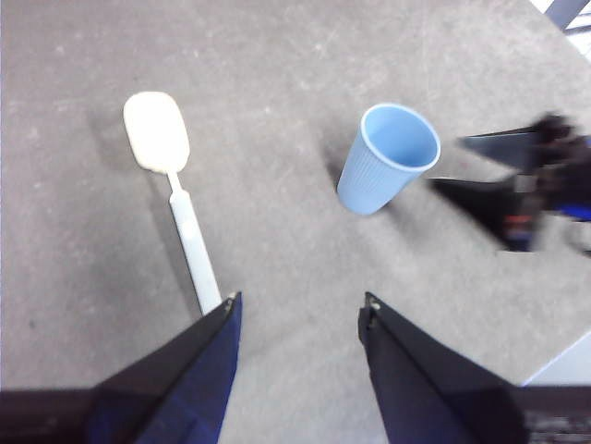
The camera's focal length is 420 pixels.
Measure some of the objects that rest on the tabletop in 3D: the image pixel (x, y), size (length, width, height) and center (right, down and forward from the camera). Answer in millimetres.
light blue cup: [393, 144]; [88, 79, 117]; [89, -58, 452] mm

